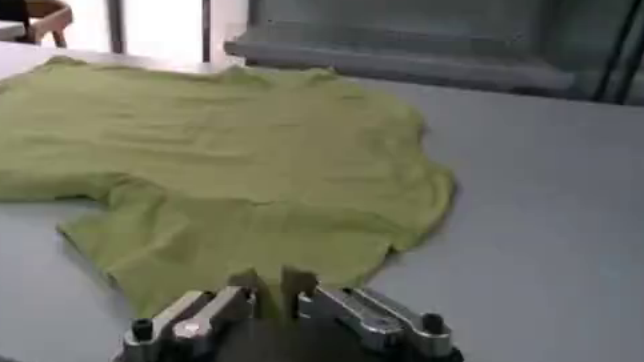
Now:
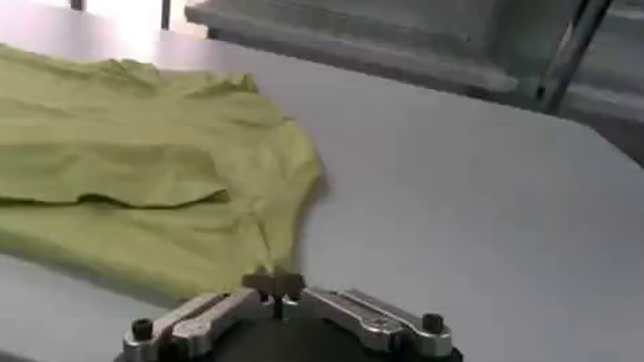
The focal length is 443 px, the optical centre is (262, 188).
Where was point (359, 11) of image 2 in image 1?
[395, 25]
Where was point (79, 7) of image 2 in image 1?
[121, 52]
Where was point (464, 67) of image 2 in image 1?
[514, 68]
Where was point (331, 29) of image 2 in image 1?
[369, 46]
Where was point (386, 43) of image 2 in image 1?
[427, 53]
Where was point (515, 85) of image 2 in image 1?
[573, 81]
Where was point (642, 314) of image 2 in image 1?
out of view
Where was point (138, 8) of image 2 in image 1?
[176, 49]
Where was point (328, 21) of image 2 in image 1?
[365, 39]
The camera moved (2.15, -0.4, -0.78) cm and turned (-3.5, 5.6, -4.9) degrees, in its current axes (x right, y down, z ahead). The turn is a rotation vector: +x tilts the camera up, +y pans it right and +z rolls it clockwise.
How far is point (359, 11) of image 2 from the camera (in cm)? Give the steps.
In image 1: (395, 25)
Lens distortion: small
With the camera's turn undone = (395, 25) rotated by (3.5, -5.6, 4.9) degrees = (366, 8)
Shift in x = 366 - 359 = 7 px, too small to triangulate
Estimated depth ~ 146.8 cm
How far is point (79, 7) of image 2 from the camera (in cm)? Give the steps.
In image 1: (121, 52)
Lens distortion: small
With the camera's turn undone = (121, 52) rotated by (3.5, -5.6, 4.9) degrees = (82, 2)
Shift in y = 2 - 7 = -5 px, too small to triangulate
Estimated depth ~ 190.2 cm
